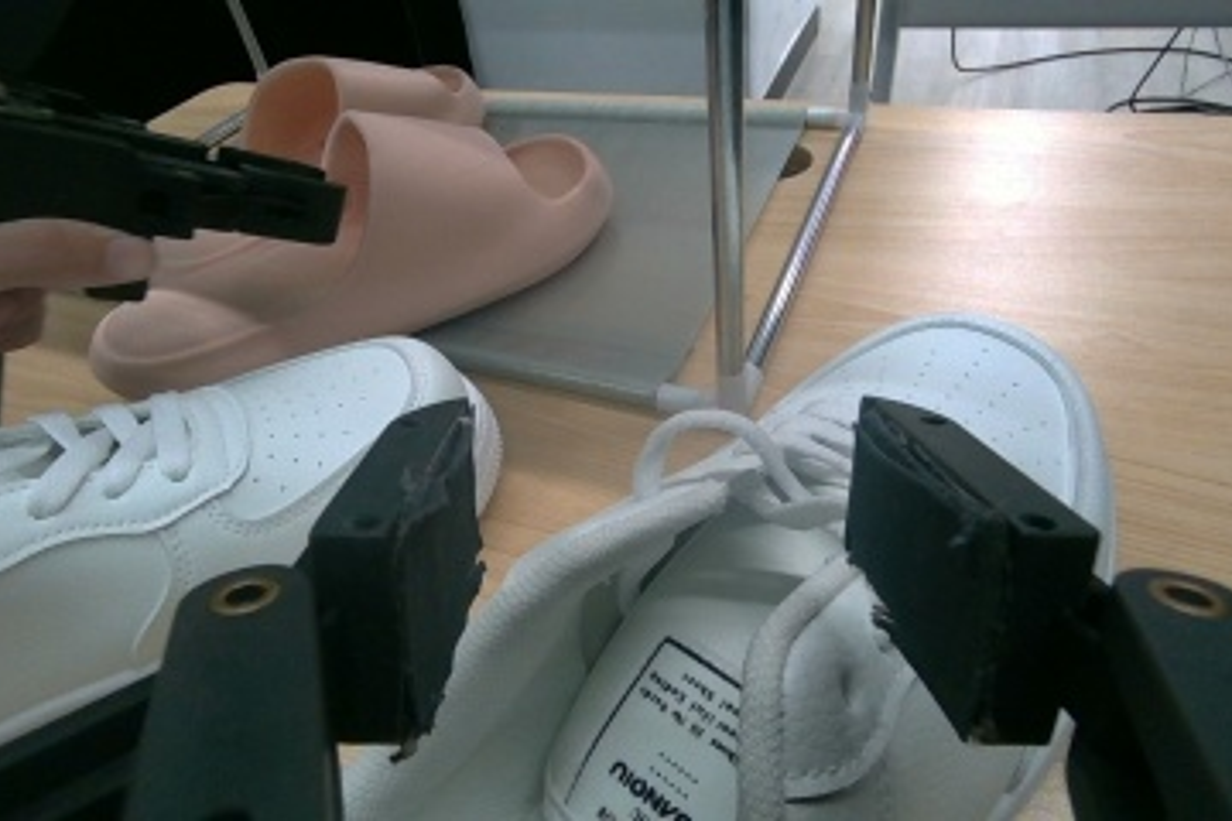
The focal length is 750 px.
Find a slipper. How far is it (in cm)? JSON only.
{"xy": [313, 87], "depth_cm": 43.7}
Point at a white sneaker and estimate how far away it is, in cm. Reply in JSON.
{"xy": [59, 521], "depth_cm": 18.9}
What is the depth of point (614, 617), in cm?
17.8
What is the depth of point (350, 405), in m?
0.237
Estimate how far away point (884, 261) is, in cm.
34.8
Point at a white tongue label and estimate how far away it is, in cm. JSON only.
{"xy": [658, 764], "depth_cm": 14.3}
